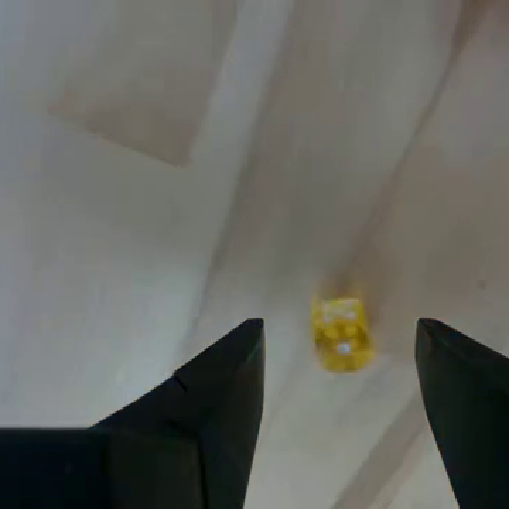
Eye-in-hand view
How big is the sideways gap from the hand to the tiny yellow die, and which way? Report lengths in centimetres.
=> right: 0.4
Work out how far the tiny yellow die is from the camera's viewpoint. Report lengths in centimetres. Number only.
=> 13.0
